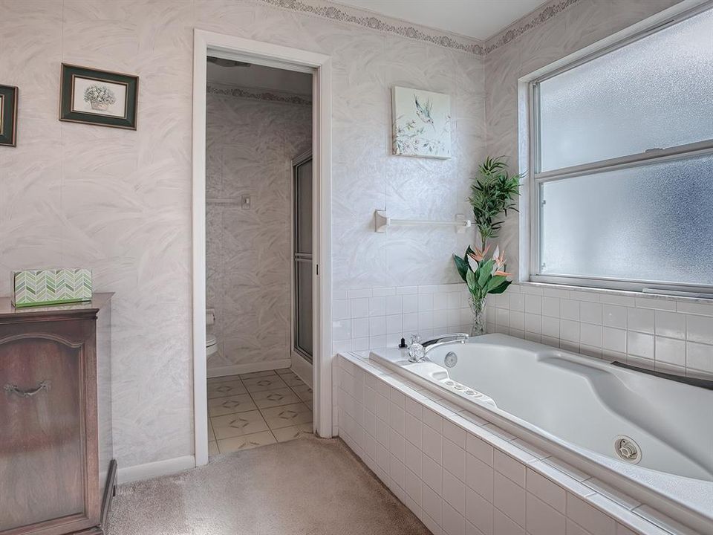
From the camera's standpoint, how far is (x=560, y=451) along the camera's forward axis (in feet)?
3.92

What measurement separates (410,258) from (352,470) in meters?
1.25

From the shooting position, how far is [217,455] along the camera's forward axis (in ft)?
7.31

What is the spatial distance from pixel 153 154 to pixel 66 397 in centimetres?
114

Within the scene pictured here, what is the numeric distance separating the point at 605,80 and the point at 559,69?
0.99ft

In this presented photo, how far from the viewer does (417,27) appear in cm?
263

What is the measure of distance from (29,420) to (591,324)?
2.42 metres

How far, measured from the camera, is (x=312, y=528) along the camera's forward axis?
5.42 feet

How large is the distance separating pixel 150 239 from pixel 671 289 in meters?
2.43

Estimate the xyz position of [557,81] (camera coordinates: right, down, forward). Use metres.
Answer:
(1.19, -1.10, 2.51)

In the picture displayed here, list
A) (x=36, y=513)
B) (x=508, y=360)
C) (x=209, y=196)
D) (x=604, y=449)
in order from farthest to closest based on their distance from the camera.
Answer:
(x=209, y=196)
(x=508, y=360)
(x=604, y=449)
(x=36, y=513)

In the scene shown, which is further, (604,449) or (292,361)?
(292,361)

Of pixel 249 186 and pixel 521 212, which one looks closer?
pixel 521 212

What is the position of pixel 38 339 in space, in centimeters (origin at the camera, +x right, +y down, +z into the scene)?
(-102, 23, 136)

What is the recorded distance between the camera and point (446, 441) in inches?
58.6

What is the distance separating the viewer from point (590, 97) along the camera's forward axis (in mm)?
2311

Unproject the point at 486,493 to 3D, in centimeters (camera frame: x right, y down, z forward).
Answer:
(40, 70, 131)

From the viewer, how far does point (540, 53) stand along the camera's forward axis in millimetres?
2463

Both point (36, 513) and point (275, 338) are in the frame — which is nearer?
point (36, 513)

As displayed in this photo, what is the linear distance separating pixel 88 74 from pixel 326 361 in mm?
1804

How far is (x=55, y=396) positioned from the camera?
4.55 ft

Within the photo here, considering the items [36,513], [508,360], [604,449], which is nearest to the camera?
[36,513]

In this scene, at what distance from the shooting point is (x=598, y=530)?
3.19 ft
